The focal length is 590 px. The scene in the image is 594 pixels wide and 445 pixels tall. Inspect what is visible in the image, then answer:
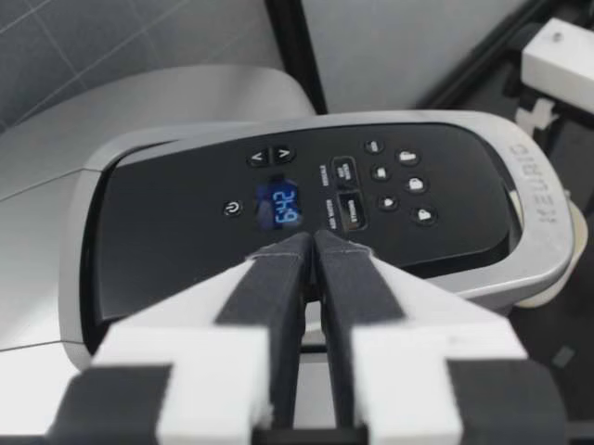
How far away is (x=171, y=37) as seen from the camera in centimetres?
37.7

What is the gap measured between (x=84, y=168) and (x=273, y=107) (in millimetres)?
98

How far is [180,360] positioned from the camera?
0.06 meters

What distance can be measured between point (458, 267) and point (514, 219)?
3.5 cm

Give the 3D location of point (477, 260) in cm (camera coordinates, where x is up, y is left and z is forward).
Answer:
(-1.6, -6.4, 23.3)

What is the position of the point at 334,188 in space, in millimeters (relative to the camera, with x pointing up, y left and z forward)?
(13, -8, 249)

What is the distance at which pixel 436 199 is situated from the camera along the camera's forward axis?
9.64 inches

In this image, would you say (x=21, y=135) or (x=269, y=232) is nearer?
(x=269, y=232)

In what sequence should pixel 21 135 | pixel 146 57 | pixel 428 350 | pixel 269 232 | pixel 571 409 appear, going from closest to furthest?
1. pixel 428 350
2. pixel 269 232
3. pixel 21 135
4. pixel 146 57
5. pixel 571 409

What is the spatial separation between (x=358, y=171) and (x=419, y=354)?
7.66 inches

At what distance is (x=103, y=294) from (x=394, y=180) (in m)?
0.13

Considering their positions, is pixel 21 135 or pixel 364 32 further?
pixel 364 32

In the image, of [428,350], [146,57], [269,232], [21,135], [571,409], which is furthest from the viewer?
[571,409]

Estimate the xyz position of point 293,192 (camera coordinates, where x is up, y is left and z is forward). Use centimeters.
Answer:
(1.1, 0.9, 25.0)

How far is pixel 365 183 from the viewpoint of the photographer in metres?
0.25

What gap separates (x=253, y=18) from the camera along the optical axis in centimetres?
41.2

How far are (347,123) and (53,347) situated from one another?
0.511ft

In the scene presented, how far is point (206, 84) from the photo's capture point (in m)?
0.31

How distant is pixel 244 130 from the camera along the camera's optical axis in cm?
28.0

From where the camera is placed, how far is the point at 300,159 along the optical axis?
0.852 ft

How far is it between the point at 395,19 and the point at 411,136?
0.945 ft

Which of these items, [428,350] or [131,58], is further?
[131,58]

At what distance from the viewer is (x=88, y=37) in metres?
0.34
